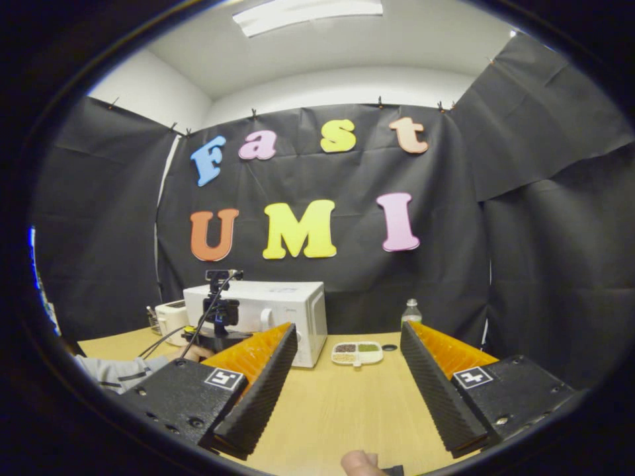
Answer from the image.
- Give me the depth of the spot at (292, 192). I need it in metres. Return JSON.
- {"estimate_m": 0.937}
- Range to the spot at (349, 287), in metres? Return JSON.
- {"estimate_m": 0.808}
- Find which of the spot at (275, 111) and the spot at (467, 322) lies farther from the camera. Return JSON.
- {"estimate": "spot at (275, 111)"}
